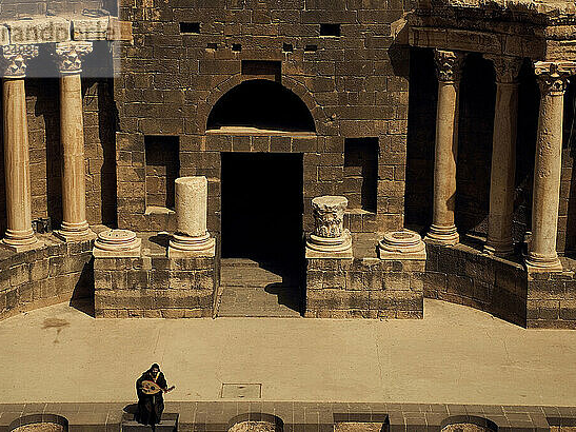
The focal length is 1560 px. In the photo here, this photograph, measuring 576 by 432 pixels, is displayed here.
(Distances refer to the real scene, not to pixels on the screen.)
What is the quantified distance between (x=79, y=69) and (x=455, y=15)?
8.24 metres

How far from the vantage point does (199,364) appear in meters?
30.9

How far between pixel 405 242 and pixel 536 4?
5818 millimetres

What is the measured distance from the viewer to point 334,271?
33.3 m

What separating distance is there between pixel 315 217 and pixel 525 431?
7.81 m

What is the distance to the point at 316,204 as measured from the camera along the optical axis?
3357cm

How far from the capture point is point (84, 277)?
114 feet

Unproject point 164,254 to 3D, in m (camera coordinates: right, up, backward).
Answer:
(-2.65, -0.83, -33.51)

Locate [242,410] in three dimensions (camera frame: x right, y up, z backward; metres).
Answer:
(-0.83, -3.54, -28.46)

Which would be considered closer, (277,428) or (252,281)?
(277,428)

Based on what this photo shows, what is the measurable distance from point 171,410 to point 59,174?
884 centimetres

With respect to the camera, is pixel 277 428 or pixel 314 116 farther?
pixel 314 116

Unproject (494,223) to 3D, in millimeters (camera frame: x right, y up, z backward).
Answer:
(4483, -172, -33936)

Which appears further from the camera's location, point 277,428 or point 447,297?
point 447,297

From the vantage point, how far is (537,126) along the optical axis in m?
33.1

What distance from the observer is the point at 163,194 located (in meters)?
35.8

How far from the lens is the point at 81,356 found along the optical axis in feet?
103

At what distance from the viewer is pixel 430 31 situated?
33895 mm

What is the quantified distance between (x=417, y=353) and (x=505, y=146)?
16.6ft

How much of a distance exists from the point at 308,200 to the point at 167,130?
3.54 metres

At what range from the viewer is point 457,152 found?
115 feet
